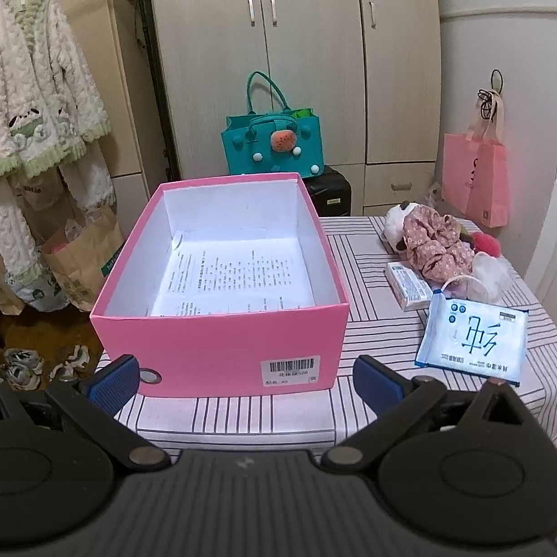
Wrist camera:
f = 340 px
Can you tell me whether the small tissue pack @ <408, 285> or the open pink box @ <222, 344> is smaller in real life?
small tissue pack
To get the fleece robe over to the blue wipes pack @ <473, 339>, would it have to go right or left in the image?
right
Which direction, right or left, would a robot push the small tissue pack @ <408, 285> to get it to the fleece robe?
left
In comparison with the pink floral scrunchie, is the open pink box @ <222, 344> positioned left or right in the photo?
left
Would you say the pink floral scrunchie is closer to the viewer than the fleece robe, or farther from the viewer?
closer
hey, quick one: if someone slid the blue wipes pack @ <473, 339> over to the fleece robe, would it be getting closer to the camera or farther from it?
farther
